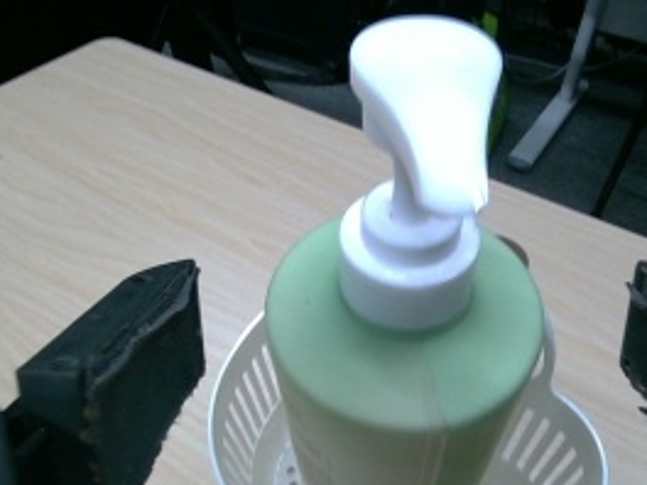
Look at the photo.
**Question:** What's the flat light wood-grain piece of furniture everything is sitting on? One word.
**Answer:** Table

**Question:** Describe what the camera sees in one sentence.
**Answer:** A green bottle with a white pump top stands in a white slotted basket on a light wood table, with dark gripper fingers on either side.

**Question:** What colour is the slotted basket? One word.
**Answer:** White

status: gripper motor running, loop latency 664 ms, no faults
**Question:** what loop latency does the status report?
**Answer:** The reported loop latency is 664 ms.

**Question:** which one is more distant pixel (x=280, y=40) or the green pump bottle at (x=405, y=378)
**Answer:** pixel (x=280, y=40)

